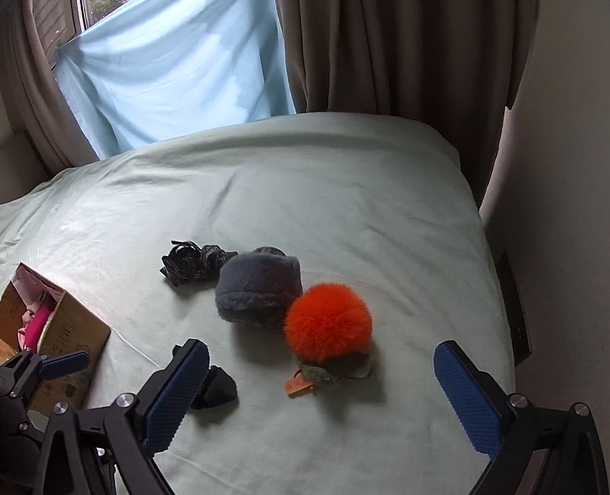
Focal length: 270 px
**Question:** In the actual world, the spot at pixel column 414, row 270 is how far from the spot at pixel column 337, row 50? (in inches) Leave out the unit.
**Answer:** 18.8

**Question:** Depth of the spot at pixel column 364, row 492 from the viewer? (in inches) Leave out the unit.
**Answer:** 5.5

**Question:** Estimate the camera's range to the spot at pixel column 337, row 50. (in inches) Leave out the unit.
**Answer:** 17.6

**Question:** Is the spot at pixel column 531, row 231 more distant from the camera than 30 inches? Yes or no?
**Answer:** No.

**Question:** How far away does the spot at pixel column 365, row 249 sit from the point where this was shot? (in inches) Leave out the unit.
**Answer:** 12.1

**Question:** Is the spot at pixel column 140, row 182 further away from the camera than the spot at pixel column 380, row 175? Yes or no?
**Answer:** Yes.

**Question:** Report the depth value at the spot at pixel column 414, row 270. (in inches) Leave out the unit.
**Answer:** 10.8

